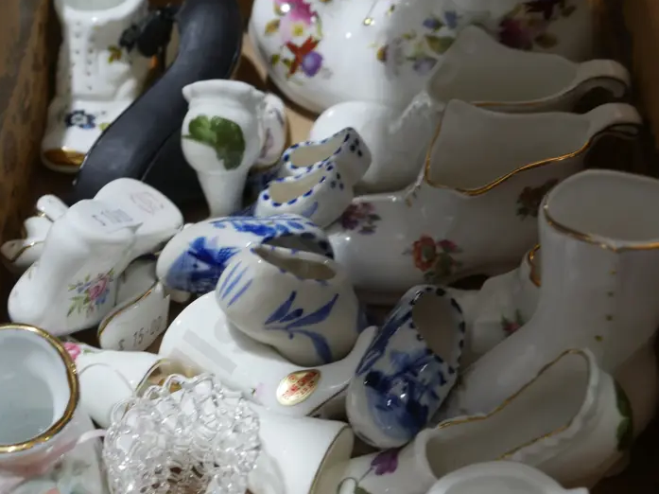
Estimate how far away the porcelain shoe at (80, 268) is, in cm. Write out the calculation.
Edge pixels: (117, 208), (42, 329)
Actual size across the view ≈ 6.1 cm
Apparent size = sqrt((117 - 42)^2 + (329 - 208)^2) = 142 px
Focal length ≈ 1340 px
Distance from the camera = focal length * actual size / apparent size = 1340 * 6.1 / 142 = 57.6 cm
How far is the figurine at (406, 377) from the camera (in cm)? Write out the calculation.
Edge pixels: (452, 296), (365, 443)
Actual size across the view ≈ 5.9 cm
Apparent size = sqrt((452 - 365)^2 + (443 - 296)^2) = 171 px
Distance from the camera = focal length * actual size / apparent size = 1340 * 5.9 / 171 = 46.2 cm
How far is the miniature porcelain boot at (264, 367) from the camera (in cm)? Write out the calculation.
Edge pixels: (164, 335), (353, 375)
Actual size across the view ≈ 7.9 cm
Apparent size = sqrt((353 - 164)^2 + (375 - 335)^2) = 193 px
Distance from the camera = focal length * actual size / apparent size = 1340 * 7.9 / 193 = 54.8 cm
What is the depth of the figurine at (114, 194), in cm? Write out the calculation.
Edge pixels: (4, 243), (178, 231)
Actual size across the view ≈ 7.8 cm
Apparent size = sqrt((178 - 4)^2 + (243 - 231)^2) = 174 px
Distance from the camera = focal length * actual size / apparent size = 1340 * 7.8 / 174 = 60.1 cm
